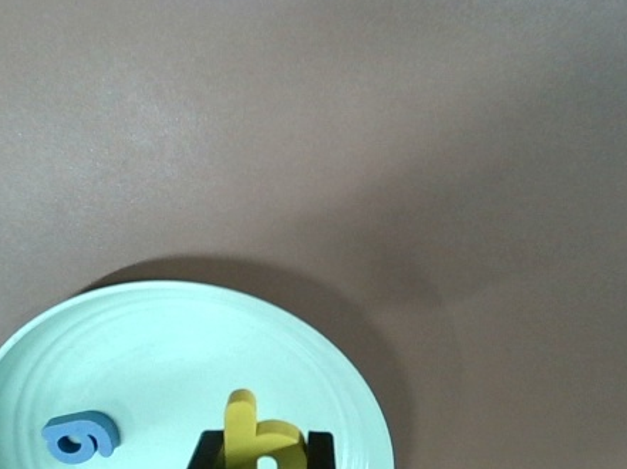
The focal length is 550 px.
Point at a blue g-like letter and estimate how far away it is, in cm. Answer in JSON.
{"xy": [78, 435], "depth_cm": 26.6}
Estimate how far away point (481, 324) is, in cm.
26.1
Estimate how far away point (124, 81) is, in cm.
22.6
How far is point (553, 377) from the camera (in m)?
0.270
